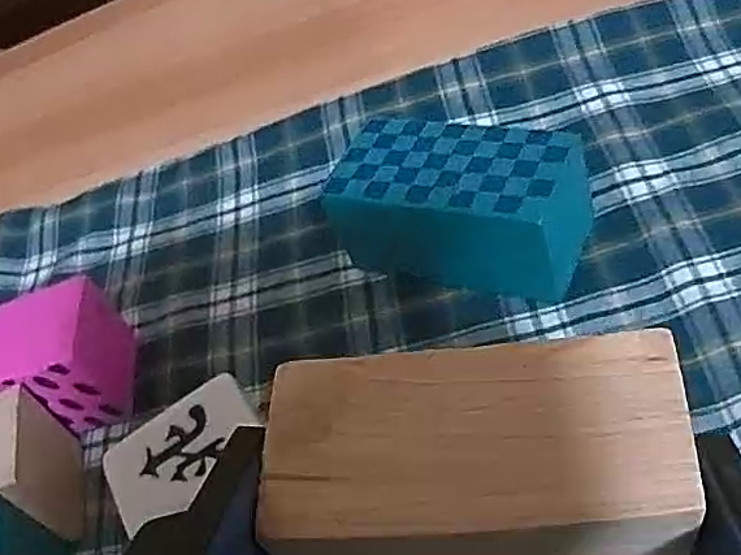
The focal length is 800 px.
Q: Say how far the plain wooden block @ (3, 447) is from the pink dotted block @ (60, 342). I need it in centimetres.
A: About 3.2 cm, straight-line.
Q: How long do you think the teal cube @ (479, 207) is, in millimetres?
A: I'd guess 65 mm.
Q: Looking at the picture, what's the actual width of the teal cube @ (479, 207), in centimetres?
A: It's about 4.0 cm across.
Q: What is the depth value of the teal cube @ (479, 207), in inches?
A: 7.0 in from the camera.
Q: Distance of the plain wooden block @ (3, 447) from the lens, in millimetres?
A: About 160 mm from the camera.
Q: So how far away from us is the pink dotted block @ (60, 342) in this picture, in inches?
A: Approximately 7.1 in.
